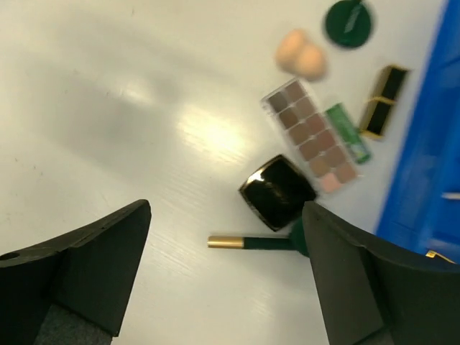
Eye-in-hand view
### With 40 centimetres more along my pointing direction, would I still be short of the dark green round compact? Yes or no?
No.

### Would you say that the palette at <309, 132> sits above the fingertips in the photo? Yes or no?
Yes.

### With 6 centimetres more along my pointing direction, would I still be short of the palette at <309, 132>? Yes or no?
Yes.

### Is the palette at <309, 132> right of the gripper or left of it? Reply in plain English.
Easy: right.

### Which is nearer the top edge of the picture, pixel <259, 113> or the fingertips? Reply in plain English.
Pixel <259, 113> is nearer the top of the picture than the fingertips.

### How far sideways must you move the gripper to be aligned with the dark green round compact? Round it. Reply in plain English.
Roughly 12 centimetres right for the dark green round compact.

